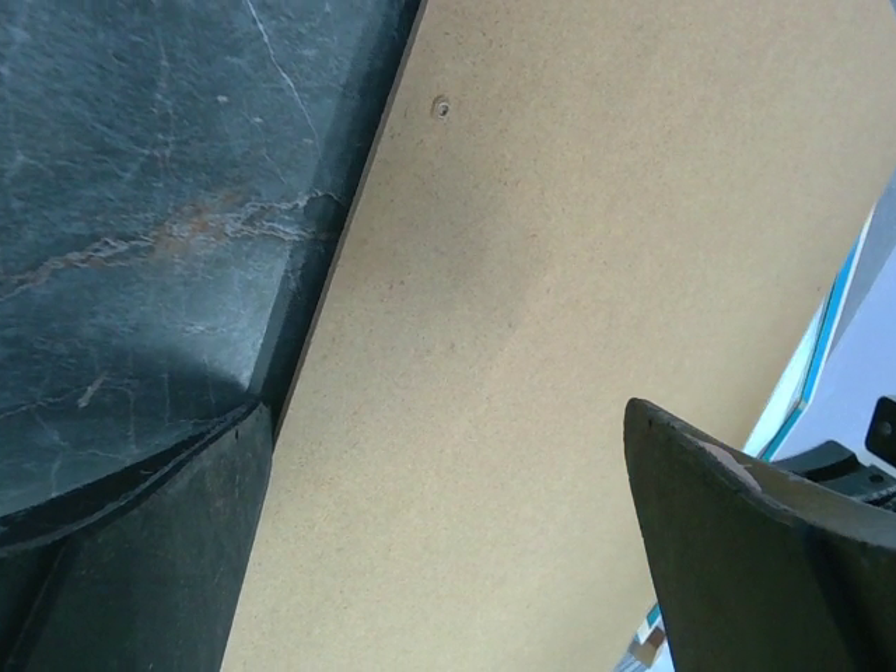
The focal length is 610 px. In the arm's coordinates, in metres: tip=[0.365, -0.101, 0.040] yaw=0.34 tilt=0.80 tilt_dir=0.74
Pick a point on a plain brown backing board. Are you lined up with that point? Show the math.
Plain brown backing board: at (602, 230)
Going straight down, the gripper lands at: (382, 369)
Error right in the image ≈ 0.090 m
Error up in the image ≈ 0.015 m
Image right, in the arm's axes = (cos(yaw), sin(yaw)) = (cos(0.34), sin(0.34)) = (0.943, 0.333)
Image up, in the arm's axes = (-sin(yaw), cos(yaw)) = (-0.333, 0.943)
Move = error right * image right + error up * image up = 0.090 * (0.943, 0.333) + 0.015 * (-0.333, 0.943) = (0.080, 0.044) m
Goal = tip + move = (0.365, -0.101) + (0.080, 0.044) = (0.445, -0.057) m
Length of the move = sqrt(0.080^2 + 0.044^2) = 0.091 m
Lined up (within 0.02 m)? 0.091 >= 0.02, so no
